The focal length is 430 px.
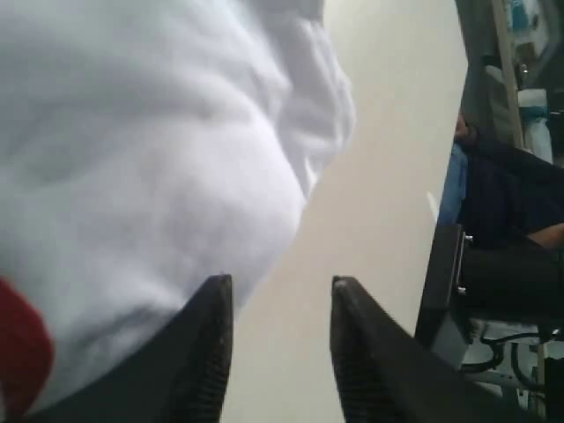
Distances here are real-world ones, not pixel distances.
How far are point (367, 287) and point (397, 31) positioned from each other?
0.814 feet

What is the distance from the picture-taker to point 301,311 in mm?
227

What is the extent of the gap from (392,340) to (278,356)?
0.441 feet

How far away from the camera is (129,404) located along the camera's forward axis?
62 millimetres

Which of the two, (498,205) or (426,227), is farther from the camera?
(498,205)

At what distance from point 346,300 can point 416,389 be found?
0.035 metres

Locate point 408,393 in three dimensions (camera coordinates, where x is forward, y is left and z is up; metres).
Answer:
(0.066, -0.019, -0.030)

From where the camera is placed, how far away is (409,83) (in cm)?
43.3

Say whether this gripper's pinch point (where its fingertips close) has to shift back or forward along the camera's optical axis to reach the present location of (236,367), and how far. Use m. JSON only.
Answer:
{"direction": "forward", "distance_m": 0.061}

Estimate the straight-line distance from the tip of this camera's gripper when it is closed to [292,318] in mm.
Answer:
104

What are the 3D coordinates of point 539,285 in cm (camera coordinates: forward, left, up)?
(39.8, -23.6, -8.5)

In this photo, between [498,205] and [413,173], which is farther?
[498,205]

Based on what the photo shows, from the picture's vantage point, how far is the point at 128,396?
64 mm

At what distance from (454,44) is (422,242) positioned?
0.354 meters

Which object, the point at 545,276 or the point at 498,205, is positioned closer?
the point at 545,276

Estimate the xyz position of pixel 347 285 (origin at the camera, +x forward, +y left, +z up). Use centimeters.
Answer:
(10.9, -1.7, -2.3)

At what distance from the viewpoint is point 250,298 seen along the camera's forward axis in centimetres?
19.0

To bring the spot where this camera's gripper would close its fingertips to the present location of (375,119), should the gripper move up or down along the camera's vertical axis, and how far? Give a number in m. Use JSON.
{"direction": "up", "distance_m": 0.090}

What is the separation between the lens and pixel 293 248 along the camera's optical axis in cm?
22.5

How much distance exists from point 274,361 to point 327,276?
67 mm

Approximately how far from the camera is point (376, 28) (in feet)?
1.190

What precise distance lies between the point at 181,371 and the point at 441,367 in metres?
0.044

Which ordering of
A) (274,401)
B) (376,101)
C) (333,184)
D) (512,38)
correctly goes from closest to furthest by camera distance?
(274,401), (333,184), (376,101), (512,38)

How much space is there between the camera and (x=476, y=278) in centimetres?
42.1

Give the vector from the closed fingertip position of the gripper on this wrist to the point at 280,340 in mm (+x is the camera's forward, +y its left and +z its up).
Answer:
(89, 1, -39)

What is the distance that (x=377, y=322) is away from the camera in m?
0.090

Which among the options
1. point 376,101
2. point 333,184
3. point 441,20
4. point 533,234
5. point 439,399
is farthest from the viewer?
point 533,234
